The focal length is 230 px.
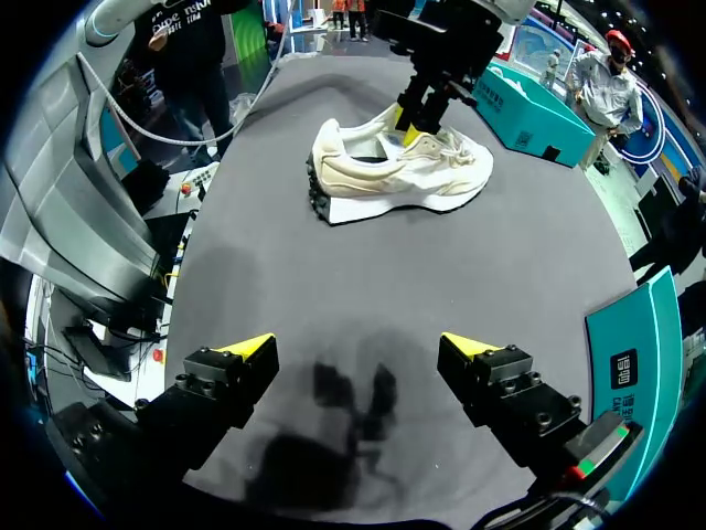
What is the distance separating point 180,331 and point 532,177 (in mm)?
673

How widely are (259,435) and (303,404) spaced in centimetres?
6.5

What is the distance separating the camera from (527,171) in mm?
389

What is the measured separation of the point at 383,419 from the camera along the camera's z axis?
189mm

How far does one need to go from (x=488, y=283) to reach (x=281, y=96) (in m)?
0.635

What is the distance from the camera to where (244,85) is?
2.130 metres

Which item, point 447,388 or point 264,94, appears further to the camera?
point 264,94

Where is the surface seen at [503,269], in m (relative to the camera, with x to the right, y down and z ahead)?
(0.199, 0.022, 0.274)

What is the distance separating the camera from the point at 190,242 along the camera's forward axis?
0.280 metres

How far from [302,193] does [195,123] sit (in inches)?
41.34

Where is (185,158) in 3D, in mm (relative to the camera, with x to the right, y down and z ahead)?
(-1470, -814, 1479)

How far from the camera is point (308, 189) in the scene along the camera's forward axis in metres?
0.328

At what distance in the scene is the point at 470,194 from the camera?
30.6 cm

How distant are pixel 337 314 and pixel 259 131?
0.403 meters

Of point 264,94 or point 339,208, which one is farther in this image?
point 264,94

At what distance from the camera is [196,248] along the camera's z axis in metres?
0.275

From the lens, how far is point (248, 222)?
298mm

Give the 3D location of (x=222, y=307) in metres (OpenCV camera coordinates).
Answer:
(-0.160, 0.064, 0.239)

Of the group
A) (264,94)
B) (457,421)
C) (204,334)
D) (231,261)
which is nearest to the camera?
(457,421)

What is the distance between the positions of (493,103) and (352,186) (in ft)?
1.608

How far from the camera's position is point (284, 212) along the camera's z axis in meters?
0.307

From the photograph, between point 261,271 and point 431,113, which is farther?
point 261,271

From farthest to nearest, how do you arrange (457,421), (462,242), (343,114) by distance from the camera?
(343,114) → (462,242) → (457,421)
